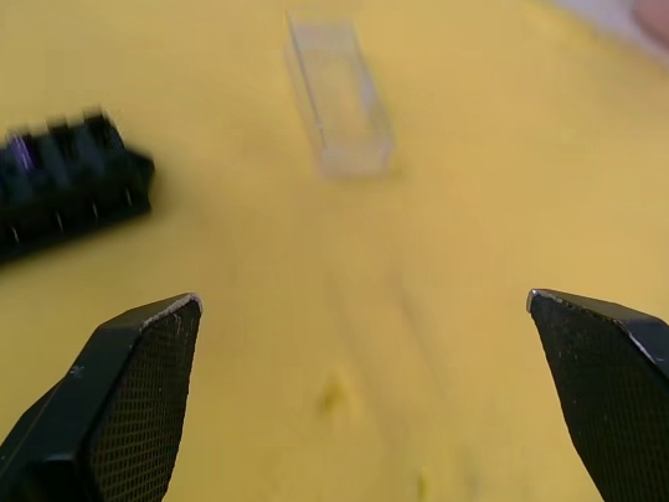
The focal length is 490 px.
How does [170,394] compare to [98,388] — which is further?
[170,394]

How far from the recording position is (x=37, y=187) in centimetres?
18.7

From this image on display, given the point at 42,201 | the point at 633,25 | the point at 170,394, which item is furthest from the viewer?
the point at 633,25

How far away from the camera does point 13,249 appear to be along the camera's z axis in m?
0.192

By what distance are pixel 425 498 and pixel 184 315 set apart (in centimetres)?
13.1

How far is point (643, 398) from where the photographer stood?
6.8 cm

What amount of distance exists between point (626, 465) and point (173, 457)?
0.072 m

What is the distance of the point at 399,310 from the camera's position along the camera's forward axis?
215 millimetres

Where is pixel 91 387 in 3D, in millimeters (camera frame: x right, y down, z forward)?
(-32, 18, 62)

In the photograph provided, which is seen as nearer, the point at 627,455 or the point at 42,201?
the point at 627,455

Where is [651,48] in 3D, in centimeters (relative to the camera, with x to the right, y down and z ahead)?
(25.1, -16.1, 39.5)

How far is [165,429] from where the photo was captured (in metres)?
0.079

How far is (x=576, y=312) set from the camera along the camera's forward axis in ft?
0.287

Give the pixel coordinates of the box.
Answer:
[340,93]

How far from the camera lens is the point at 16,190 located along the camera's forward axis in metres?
0.184

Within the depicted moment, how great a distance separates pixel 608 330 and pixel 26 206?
19.7cm

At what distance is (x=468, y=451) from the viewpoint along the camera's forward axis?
0.184 meters

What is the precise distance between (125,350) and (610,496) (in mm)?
78
